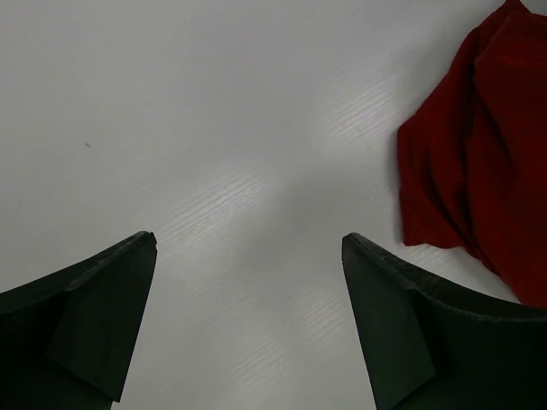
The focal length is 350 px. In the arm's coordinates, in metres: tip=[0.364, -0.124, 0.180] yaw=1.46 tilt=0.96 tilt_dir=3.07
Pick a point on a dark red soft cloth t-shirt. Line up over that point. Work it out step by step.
Dark red soft cloth t-shirt: pixel (471, 148)
Spot straight below the gripper: (266, 230)
Error right in the image ≈ 0.159 m
Error up in the image ≈ 0.061 m
Image right, in the arm's axes = (cos(yaw), sin(yaw)) = (cos(1.46), sin(1.46)) = (0.111, 0.994)
Image up, in the arm's axes = (-sin(yaw), cos(yaw)) = (-0.994, 0.111)
Move = error right × image right + error up × image up = 0.159 × (0.111, 0.994) + 0.061 × (-0.994, 0.111) = (-0.043, 0.165) m
Goal = tip + move = (0.364, -0.124) + (-0.043, 0.165) = (0.321, 0.041) m
Length of the move = √((-0.043)² + 0.165²) = 0.171 m
Lined up before the move (within 0.02 m)? 0.171 ≥ 0.02, so no
